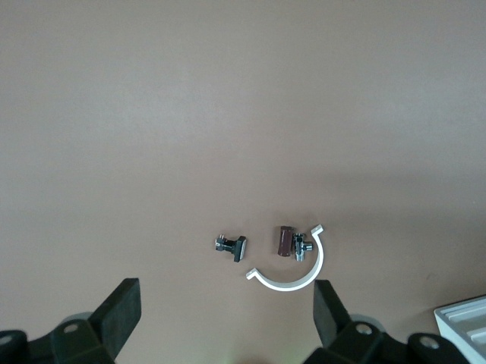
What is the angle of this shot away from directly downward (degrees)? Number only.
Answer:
9
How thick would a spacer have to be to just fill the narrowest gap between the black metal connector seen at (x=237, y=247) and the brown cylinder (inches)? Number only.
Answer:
2.7
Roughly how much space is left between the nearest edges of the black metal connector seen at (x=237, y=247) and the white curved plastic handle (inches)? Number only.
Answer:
1.5
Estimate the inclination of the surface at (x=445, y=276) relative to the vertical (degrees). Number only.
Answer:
90
